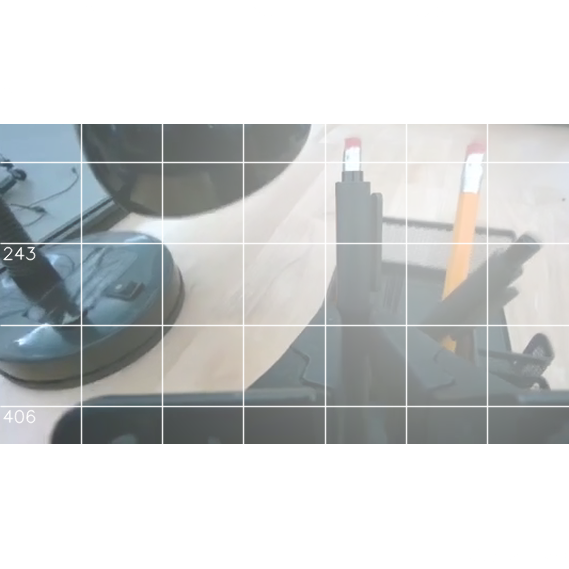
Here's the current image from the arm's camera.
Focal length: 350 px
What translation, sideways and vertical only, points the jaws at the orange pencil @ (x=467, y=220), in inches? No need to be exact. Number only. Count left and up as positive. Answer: (-2, 1)
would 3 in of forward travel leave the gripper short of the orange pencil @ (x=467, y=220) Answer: no
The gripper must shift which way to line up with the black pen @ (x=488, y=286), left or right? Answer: right
